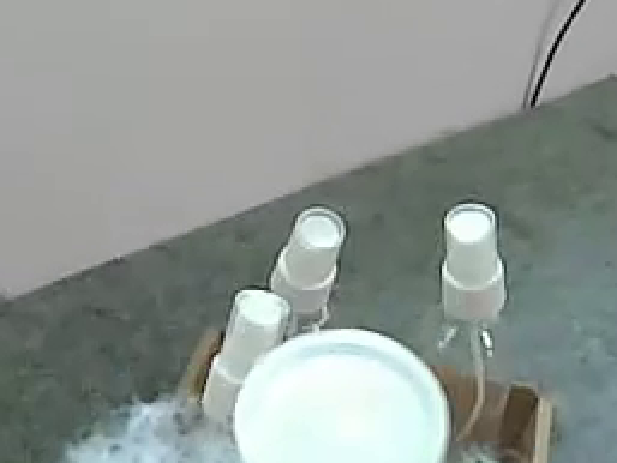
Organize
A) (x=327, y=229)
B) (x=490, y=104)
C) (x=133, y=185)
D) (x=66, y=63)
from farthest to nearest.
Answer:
(x=490, y=104), (x=133, y=185), (x=66, y=63), (x=327, y=229)

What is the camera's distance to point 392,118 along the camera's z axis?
2.225ft

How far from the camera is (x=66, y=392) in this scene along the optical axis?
0.508 metres

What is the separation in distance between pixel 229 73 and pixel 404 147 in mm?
162

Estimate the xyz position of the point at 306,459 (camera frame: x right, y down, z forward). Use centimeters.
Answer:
(0.0, 2.1, 9.6)

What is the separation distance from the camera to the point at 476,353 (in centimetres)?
42.4

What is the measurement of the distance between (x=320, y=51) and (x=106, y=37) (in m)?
0.138

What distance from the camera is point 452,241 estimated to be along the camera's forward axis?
1.266 ft

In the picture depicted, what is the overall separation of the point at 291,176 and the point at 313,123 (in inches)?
1.35

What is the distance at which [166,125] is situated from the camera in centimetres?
56.9

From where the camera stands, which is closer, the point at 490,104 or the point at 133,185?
the point at 133,185

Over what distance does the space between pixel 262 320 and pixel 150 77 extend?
24.7 centimetres

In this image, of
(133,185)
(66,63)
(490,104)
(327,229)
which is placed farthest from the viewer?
(490,104)

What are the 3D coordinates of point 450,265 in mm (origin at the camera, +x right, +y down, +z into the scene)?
(51, 12, 393)

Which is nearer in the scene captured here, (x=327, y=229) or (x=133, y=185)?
(x=327, y=229)

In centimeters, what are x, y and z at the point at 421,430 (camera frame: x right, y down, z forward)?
(1.0, 1.8, 9.9)

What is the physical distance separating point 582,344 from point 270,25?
0.231m

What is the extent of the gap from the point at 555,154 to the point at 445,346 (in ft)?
1.024

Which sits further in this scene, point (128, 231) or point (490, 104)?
point (490, 104)

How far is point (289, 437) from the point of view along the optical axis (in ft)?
0.319

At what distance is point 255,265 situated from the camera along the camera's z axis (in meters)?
0.596

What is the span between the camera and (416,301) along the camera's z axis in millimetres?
576

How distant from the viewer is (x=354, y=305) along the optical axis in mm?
571
